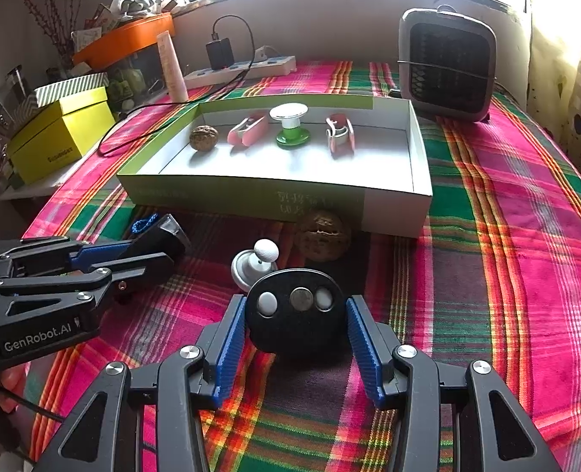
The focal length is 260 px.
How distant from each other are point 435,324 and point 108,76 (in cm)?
76.8

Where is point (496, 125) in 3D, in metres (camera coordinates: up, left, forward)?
(0.147, -0.274, 0.244)

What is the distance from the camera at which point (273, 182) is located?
0.485ft

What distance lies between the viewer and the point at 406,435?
0.043m

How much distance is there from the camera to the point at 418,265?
0.140m

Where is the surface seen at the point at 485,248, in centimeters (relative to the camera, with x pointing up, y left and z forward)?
(-0.8, -12.7, 13.7)

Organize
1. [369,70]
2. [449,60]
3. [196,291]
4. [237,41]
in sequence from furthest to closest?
[237,41] → [369,70] → [449,60] → [196,291]

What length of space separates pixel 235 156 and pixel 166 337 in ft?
0.568

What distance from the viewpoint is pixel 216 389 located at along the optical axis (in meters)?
0.068

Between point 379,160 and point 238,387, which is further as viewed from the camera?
point 379,160

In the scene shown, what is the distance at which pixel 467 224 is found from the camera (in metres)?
0.151

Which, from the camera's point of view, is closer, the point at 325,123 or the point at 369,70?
the point at 325,123

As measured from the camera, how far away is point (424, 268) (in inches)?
5.40

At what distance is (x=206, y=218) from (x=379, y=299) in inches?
5.21

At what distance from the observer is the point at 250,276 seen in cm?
13.2

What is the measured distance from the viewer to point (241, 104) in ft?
0.870

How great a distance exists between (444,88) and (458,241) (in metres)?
0.200
